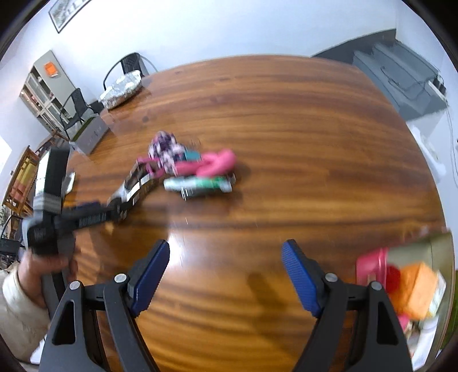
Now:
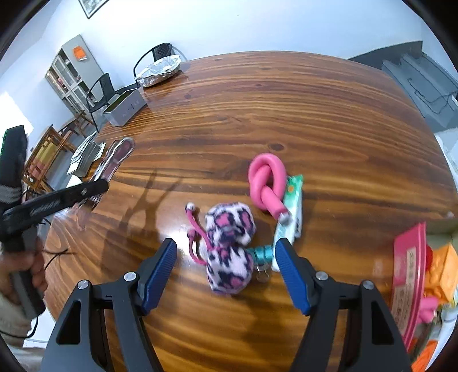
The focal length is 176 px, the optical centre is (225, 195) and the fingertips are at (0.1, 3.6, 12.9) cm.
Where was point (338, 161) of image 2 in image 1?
[295, 183]
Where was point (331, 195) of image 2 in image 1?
[285, 222]
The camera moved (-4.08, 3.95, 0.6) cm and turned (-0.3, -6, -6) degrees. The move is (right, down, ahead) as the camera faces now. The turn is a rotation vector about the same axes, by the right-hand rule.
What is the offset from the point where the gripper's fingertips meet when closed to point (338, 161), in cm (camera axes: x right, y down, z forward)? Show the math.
Match in image 1: (295, 183)
Lens distortion: too large to triangulate
Depth by eye: about 20.4 cm
Right of the camera: about 15.7 cm
Down from the camera: about -4.7 cm
Offset = (right, down, depth) - fingertips = (15.7, -4.7, 20.4) - (0.1, 3.6, 12.9) = (15.6, -8.3, 7.5) cm
Would closing now pinch that exact spot? no
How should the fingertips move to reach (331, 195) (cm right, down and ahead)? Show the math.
Match in image 1: (285, 222)
Lens distortion: significant, but it mostly cancels in the depth
Corrected for the turn = (285, 222) rotated by (0.3, 6, 6) degrees = (303, 230)
Parallax in y = 230 - 195 = 35 px
Pixels from centre = 230 - 195 = 35 px
Depth = (focal length * move down - pixels from centre * move ahead) / parallax = (176 * 3.95 - 35 * 0.6) / 35 = (695.2 - 21) / 35 = 674.2 / 35 = 19.3 cm
Right of the camera: about 13.5 cm
Down from the camera: about 0.1 cm
Offset = (right, down, depth) - fingertips = (13.5, 0.1, 19.3) - (0.1, 3.6, 12.9) = (13.4, -3.5, 6.4) cm
Would closing now pinch that exact spot? no
